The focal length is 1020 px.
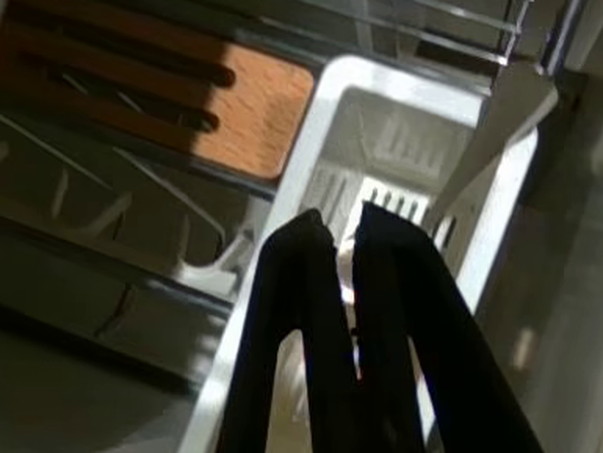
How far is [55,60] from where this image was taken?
0.421 meters

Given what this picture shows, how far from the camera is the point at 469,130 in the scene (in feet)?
1.282

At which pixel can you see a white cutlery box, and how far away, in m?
[381, 160], 0.396 m

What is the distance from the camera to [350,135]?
397mm

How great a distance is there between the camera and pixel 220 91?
40.9 centimetres

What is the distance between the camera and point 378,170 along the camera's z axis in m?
0.398
